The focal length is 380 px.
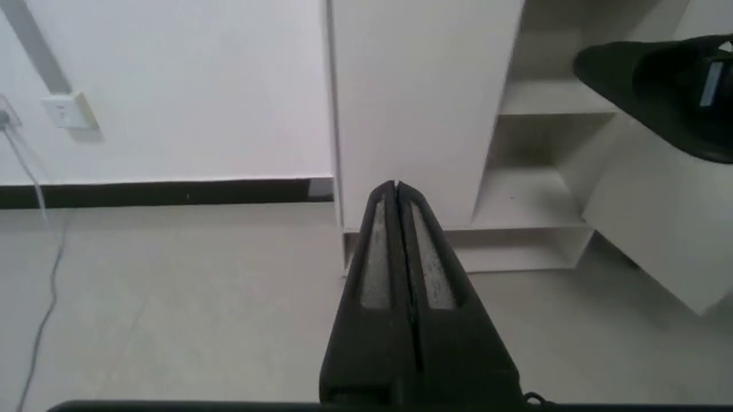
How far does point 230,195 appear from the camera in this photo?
2.688 feet

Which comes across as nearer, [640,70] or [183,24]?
[640,70]

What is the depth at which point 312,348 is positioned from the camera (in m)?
0.600

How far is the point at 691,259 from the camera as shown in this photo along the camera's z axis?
0.480 metres

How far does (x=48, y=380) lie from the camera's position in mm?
556

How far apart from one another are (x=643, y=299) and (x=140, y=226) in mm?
1010

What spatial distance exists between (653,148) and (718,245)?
14.2cm

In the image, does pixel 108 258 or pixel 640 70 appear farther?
pixel 108 258

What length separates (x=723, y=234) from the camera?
1.460 ft

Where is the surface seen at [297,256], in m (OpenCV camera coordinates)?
(-0.134, 0.090, 0.735)

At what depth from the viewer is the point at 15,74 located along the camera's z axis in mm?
648

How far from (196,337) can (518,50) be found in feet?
2.445

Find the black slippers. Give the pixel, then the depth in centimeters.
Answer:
[663,79], 29.8 centimeters

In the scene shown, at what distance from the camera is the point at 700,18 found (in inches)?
16.53

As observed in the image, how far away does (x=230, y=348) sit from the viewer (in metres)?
0.597

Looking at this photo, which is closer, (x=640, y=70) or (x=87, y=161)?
(x=640, y=70)

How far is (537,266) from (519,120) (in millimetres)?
293

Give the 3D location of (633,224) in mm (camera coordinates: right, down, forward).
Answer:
(399, 20, 544)
